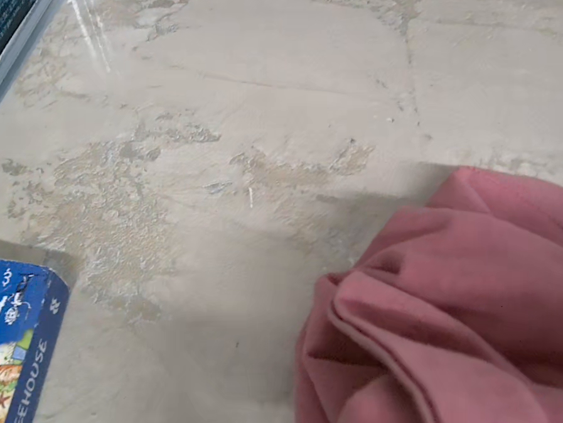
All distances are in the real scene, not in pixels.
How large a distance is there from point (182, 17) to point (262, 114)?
0.361 ft

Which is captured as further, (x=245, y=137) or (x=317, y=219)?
(x=245, y=137)

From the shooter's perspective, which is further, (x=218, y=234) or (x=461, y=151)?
(x=461, y=151)

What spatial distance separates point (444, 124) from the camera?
25.8cm

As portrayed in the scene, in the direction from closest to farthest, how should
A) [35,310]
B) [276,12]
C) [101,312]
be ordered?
[35,310] < [101,312] < [276,12]

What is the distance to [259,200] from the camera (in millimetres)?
228

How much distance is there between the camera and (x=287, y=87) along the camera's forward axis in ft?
0.896

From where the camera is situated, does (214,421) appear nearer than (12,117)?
Yes

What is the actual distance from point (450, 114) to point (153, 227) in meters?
0.171

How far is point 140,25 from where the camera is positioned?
30.7cm

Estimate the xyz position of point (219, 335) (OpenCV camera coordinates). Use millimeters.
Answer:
(-29, 53, 188)

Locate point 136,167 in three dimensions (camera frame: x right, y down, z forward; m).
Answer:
(-0.086, -0.024, 0.237)

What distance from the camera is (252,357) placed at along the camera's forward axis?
183 millimetres

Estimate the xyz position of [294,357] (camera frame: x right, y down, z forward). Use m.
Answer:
(0.004, 0.060, 0.185)

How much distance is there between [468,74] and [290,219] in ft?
0.446

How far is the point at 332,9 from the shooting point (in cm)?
31.3

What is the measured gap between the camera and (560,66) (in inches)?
11.10

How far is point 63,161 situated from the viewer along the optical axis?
23.8 centimetres

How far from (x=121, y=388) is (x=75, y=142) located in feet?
0.487

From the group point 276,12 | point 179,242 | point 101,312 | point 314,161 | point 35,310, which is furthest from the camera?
point 276,12

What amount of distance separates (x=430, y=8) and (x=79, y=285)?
27.1 cm

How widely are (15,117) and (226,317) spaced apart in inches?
7.70

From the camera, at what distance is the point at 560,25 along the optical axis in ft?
0.985
